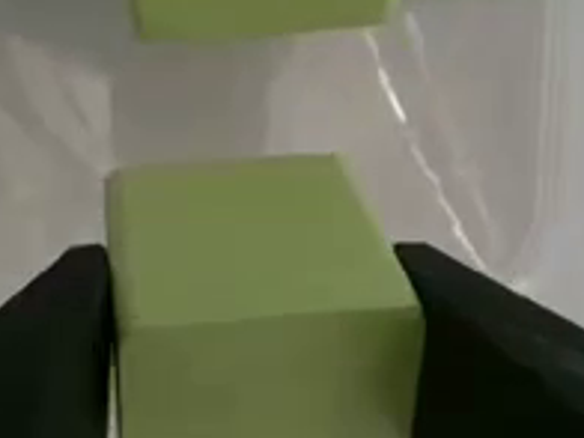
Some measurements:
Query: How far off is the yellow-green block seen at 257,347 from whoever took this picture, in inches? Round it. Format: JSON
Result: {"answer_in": 4}
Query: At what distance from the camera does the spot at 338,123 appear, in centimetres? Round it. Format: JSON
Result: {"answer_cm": 16}
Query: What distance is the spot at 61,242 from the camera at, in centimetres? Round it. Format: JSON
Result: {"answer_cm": 16}
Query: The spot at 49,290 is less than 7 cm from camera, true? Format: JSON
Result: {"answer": false}
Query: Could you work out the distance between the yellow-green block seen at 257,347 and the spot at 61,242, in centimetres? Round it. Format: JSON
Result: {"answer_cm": 7}
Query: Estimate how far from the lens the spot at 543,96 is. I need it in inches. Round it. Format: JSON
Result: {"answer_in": 6}
